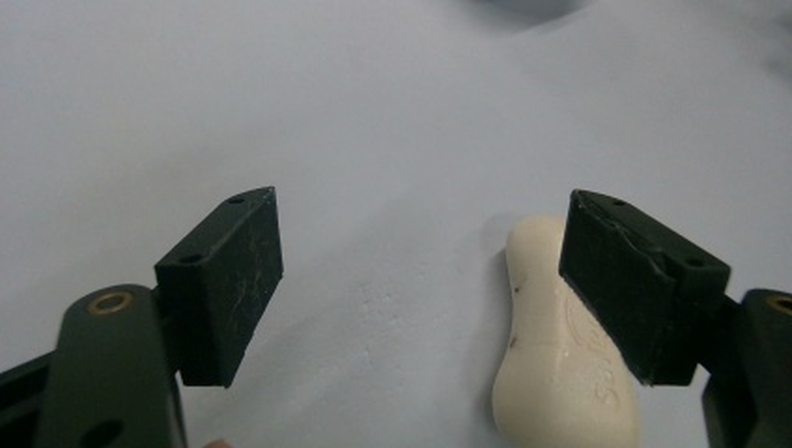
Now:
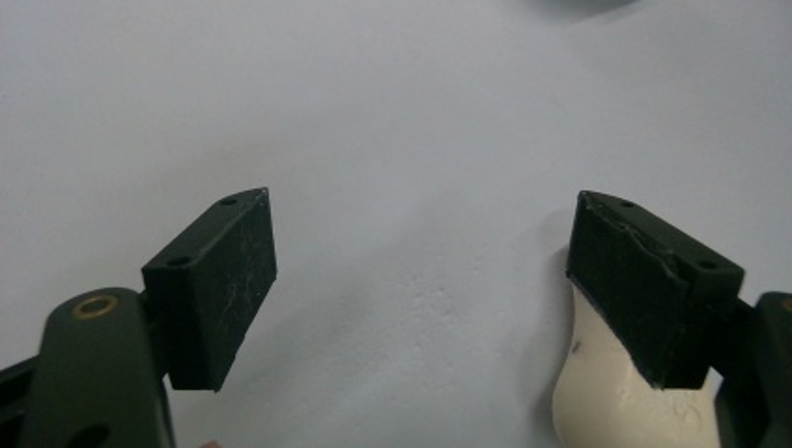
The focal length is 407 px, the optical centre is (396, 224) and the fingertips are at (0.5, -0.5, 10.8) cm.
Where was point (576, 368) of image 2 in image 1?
[512, 362]
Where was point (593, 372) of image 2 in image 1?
[526, 365]
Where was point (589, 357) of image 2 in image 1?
[523, 351]
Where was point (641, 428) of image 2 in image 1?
[568, 413]
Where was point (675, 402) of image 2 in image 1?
[596, 386]
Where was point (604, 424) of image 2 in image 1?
[536, 412]
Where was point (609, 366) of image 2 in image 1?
[540, 358]
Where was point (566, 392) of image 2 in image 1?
[504, 385]
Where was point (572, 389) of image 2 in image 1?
[509, 381]
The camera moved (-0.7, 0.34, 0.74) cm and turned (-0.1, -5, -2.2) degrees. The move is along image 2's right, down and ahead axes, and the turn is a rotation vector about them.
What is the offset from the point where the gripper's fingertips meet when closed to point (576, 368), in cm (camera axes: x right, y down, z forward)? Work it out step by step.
Same point in image 1: (512, 362)
Lens distortion: small
Without the rotation = (512, 362) rotated by (0.1, 5, 2.2) degrees = (546, 370)
Parallax in x = 546 - 576 = -30 px
Pixels from centre = 546 - 396 = 150 px
Depth = (focal length · move right - pixels from centre · move ahead) / parallax = (407 · (-0.7) - 150 · 0.74) / (-30) = (-284.9 - 111) / (-30) = -395.9 / (-30) = 13.2 cm
Right of the camera = (x - centre x) · depth / focal length = (576 - 396) · 13.2 / 407 = 5.8 cm
Down from the camera = (y - centre y) · depth / focal length = (368 - 224) · 13.2 / 407 = 4.7 cm
Offset = (right, down, depth) - fingertips = (5.8, 4.7, 13.2) - (0.5, -0.5, 10.8) = (5.3, 5.2, 2.4) cm
Would the fingertips close on that exact spot? no
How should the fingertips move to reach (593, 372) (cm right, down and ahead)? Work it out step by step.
Same point in image 1: (526, 365)
Lens distortion: small
Without the rotation = (526, 365) rotated by (0.1, 5, 2.2) degrees = (560, 374)
Parallax in x = 560 - 593 = -33 px
Pixels from centre = 560 - 396 = 164 px
Depth = (focal length · move right - pixels from centre · move ahead) / parallax = (407 · (-0.7) - 164 · 0.74) / (-33) = (-284.9 - 121.36) / (-33) = -406.26 / (-33) = 12.3 cm
Right of the camera = (x - centre x) · depth / focal length = (593 - 396) · 12.3 / 407 = 6.0 cm
Down from the camera = (y - centre y) · depth / focal length = (372 - 224) · 12.3 / 407 = 4.5 cm
Offset = (right, down, depth) - fingertips = (6.0, 4.5, 12.3) - (0.5, -0.5, 10.8) = (5.5, 5.0, 1.5) cm
Would the fingertips close on that exact spot? no
